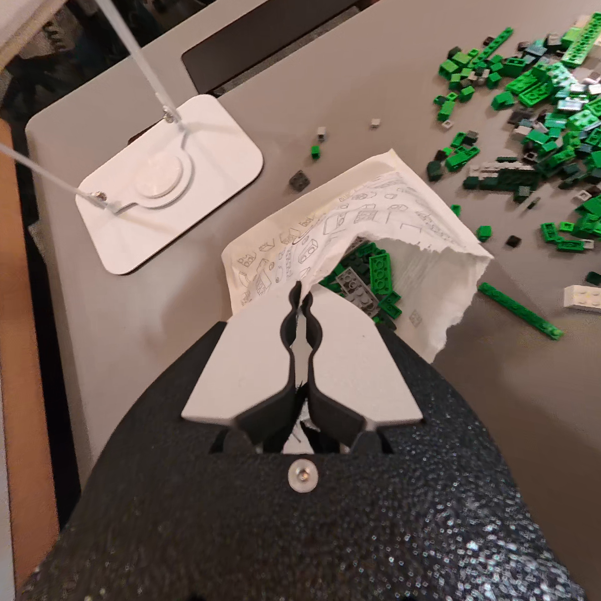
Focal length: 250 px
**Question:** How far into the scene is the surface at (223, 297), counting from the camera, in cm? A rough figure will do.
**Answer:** 26

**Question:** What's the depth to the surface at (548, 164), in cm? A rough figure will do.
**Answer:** 22

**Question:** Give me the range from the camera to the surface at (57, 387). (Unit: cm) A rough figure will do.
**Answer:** 27

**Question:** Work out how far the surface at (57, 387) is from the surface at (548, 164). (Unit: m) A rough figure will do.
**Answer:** 0.53

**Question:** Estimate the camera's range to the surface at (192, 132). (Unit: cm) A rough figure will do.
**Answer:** 32

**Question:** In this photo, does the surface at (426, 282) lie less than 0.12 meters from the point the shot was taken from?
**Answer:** No

